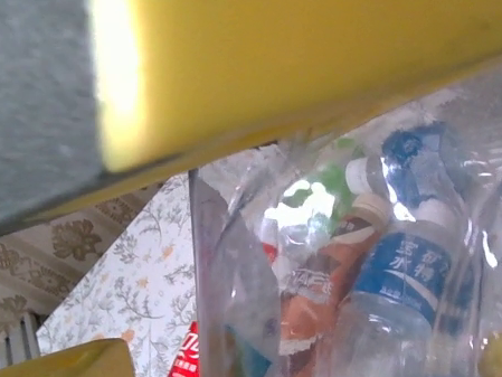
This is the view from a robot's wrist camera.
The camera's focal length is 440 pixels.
Which lateral direction should the end effector move to line up with the red label at pixel column 185, row 368? left
In which vertical direction, as seen in the image, should the gripper move to get farther from the red label at pixel column 185, row 368? up
